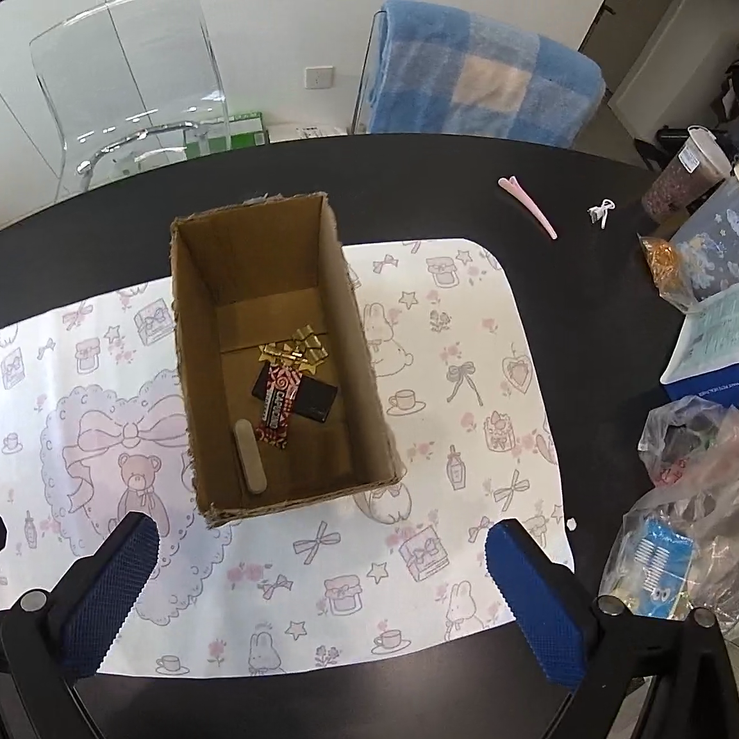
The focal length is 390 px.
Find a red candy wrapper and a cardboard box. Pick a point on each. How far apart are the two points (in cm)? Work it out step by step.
Red candy wrapper: at (281, 383), depth: about 32.0 cm
Cardboard box: at (256, 270), depth: about 31.3 cm
Offset in the image plane: about 10.0 cm
Depth offset = 32.0 - 31.3 = 0.7 cm
Straight-line distance = sqrt(offset in the image plane^2 + depth offset^2) = sqrt(10.0^2 + 0.7^2) = 10.0 cm
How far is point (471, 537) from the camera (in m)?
0.32
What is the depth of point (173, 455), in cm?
32.6
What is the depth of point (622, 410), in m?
0.34
